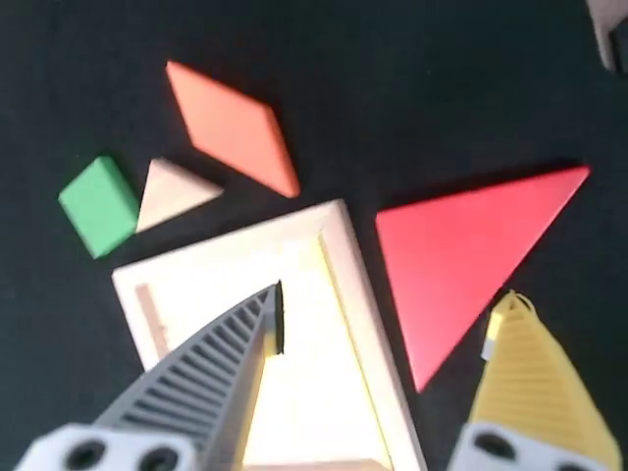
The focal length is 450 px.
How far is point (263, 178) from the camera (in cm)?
18.0
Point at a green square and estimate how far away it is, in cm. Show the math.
Position in the image: (98, 205)
Opposite edges: (80, 174), (124, 241)
Apparent size = sqrt((124 - 80)^2 + (241 - 174)^2) = 80 px
Physical size ≈ 3.8 cm
Distance = focal length * physical size / apparent size = 450 * 3.8 / 80 = 21.4 cm
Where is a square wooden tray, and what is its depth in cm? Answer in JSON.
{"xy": [225, 251], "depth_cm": 19.4}
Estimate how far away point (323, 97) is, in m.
0.17
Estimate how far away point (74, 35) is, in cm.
21.0
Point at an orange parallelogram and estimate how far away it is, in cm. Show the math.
Position in the image: (231, 128)
Opposite edges: (216, 158), (249, 97)
Apparent size = sqrt((249 - 216)^2 + (158 - 97)^2) = 69 px
Physical size ≈ 2.9 cm
Distance = focal length * physical size / apparent size = 450 * 2.9 / 69 = 18.9 cm
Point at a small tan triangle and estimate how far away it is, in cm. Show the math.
Position in the image: (172, 191)
Opposite edges: (156, 159), (181, 213)
Apparent size = sqrt((181 - 156)^2 + (213 - 159)^2) = 60 px
Physical size ≈ 2.6 cm
Distance = focal length * physical size / apparent size = 450 * 2.6 / 60 = 19.5 cm
